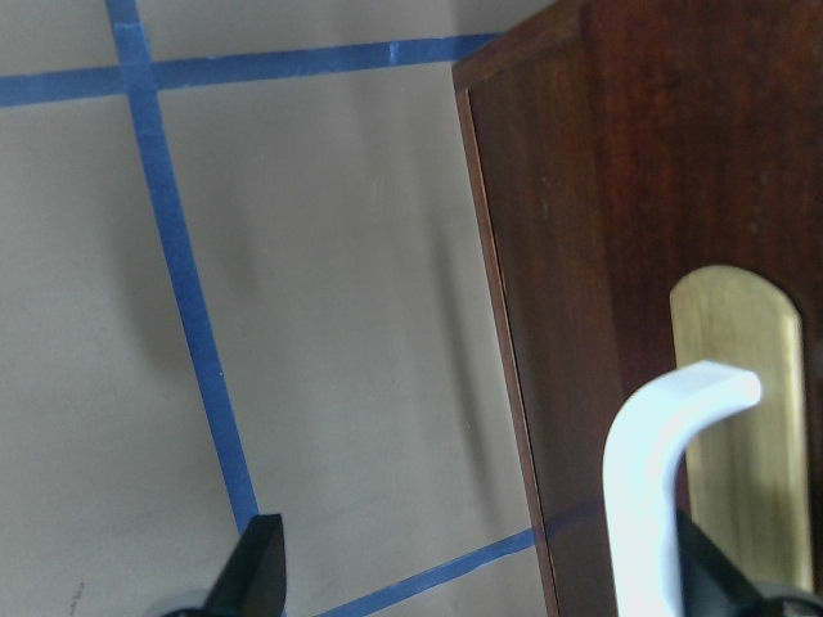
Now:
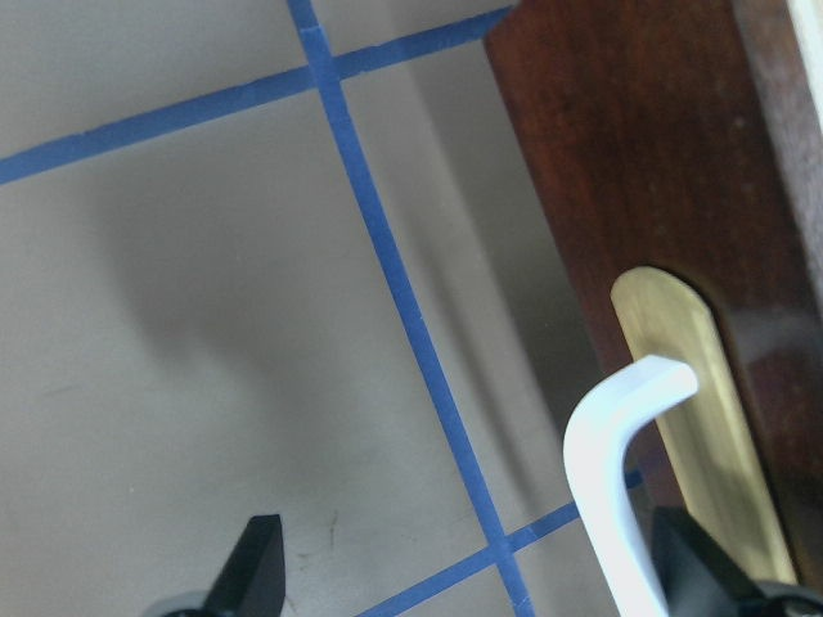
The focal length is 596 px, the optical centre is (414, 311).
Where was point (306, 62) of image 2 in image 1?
[117, 62]
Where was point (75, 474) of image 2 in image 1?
out of view
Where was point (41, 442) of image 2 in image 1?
out of view
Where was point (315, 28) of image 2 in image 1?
[134, 26]
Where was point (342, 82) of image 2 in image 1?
[160, 93]
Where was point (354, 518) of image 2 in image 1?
[103, 594]
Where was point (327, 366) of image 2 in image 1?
[92, 417]
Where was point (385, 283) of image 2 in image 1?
[180, 330]
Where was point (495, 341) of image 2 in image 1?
[307, 410]
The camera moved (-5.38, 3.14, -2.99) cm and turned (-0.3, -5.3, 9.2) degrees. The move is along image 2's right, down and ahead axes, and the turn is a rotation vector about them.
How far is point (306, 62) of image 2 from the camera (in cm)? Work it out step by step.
Same point in image 1: (117, 62)
Lens distortion: small
Without the rotation = (117, 62) rotated by (0.3, 5.3, -9.2) degrees = (148, 113)
Disparity in x = 148 − 306 = -158 px
Pixels from centre = 148 − 414 = -266 px
Depth = (focal length × move right − pixels from centre × move ahead) / disparity = (596 × (-5.38) − (-266) × (-2.99)) / (-158) = (-3206.48 − 795.34) / (-158) = -4001.82 / (-158) = 25.3 cm
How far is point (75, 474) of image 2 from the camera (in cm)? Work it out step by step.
Same point in image 1: out of view, so can't triangulate
Estimated depth ≈ 24.1 cm
